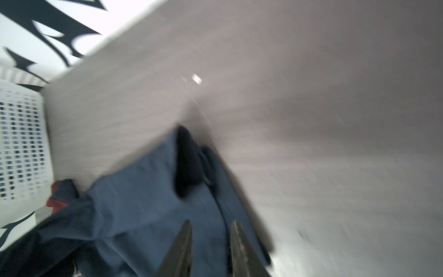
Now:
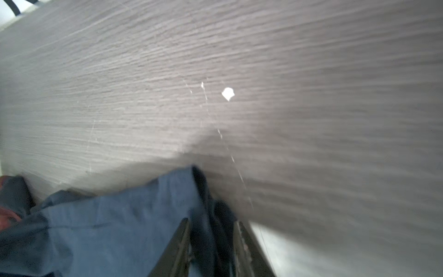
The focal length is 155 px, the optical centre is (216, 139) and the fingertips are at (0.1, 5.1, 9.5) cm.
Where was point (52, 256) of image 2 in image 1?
[99, 221]
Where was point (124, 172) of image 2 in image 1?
[145, 147]
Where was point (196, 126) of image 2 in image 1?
[184, 103]
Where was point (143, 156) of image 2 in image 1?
[156, 132]
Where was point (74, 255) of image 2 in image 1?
[114, 217]
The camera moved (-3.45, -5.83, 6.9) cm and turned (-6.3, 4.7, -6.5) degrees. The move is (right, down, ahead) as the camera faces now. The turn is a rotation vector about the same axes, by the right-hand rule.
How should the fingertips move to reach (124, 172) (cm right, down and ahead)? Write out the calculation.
Same point in image 1: (145, 147)
Lens distortion: small
Without the rotation = (145, 147) rotated by (6.3, -4.7, 6.5) degrees = (129, 121)
Shift in y = 121 - 172 = -51 px
Pixels from centre = 121 - 139 = -18 px
Depth = (focal length · move down - pixels from centre · move ahead) / shift = (155 · (-5.83) - (-18) · 6.9) / (-51) = (-903.65 - (-124.2)) / (-51) = -779.45 / (-51) = 15.3 cm
Right of the camera ≈ -9.1 cm
Down from the camera ≈ 3.1 cm
From the fingertips = (right, down, depth) - fingertips = (-9.1, 3.1, 15.3) - (0.1, 5.1, 9.5) = (-9.2, -2.0, 5.8) cm
Between the fingers? no
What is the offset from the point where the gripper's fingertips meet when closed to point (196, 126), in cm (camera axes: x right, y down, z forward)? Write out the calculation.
Same point in image 1: (184, 103)
Lens distortion: small, but non-square pixels can throw off triangulation
Depth ≈ 11.4 cm
Right of the camera = (x - centre x) · depth / focal length = (196 - 216) · 11.4 / 155 = -1.5 cm
Down from the camera = (y - centre y) · depth / focal length = (126 - 139) · 11.4 / 155 = -1.0 cm
From the fingertips = (right, down, depth) - fingertips = (-1.5, -1.0, 11.4) - (0.1, 5.1, 9.5) = (-1.6, -6.1, 1.9) cm
Between the fingers? no
